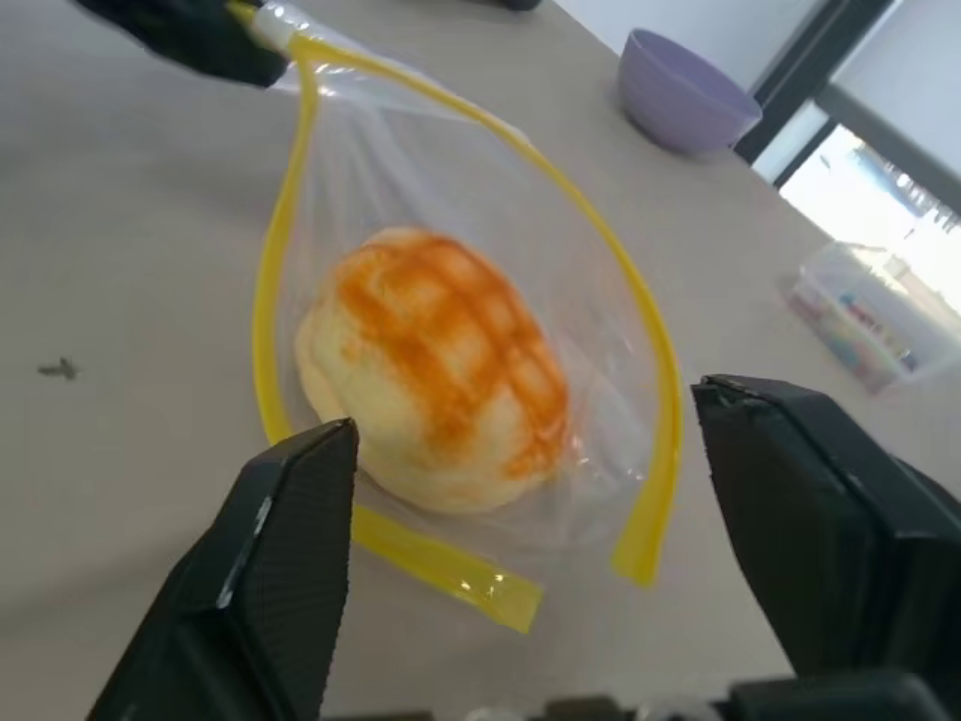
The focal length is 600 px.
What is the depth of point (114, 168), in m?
0.20
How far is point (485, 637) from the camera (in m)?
0.16
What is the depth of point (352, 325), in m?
0.16
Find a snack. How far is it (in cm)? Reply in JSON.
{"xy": [422, 346], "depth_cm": 15.4}
